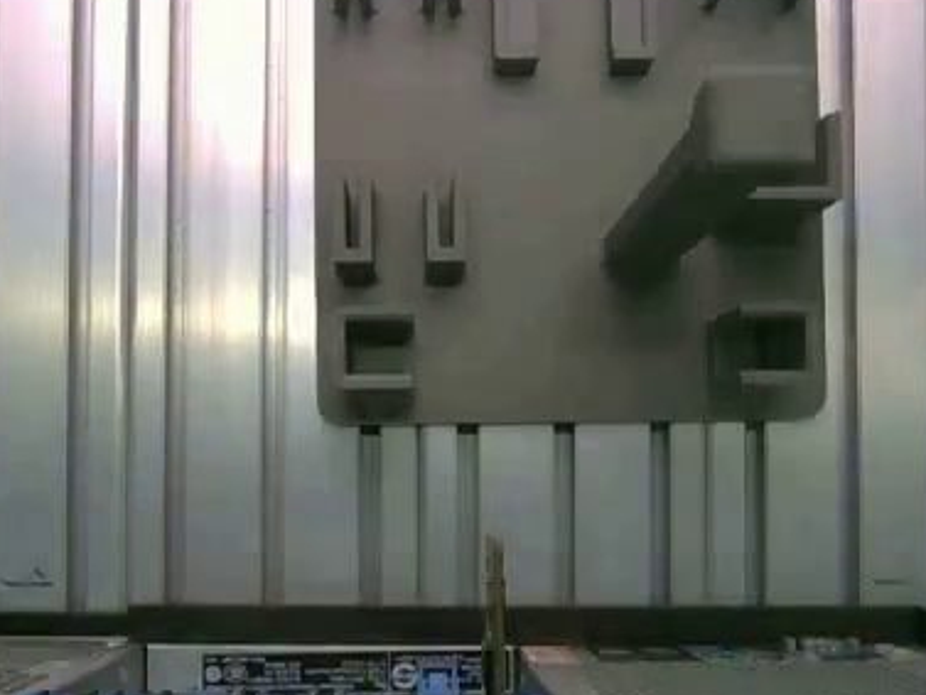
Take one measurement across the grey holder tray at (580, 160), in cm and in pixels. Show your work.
Actual size ≈ 20.2 cm
Edges: (317, 159), (840, 151)
Apparent size = √((840 - 317)² + (159 - 151)²) = 523 px
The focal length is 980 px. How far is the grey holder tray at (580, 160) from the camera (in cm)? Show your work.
Depth = focal length · actual size / apparent size = 980 · 20.2 / 523 = 37.9 cm
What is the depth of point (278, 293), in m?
0.40
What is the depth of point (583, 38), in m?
0.40
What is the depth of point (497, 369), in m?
0.40
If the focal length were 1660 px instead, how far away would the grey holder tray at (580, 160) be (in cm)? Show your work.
Depth = focal length · actual size / apparent size = 1660 · 20.2 / 523 = 64.1 cm
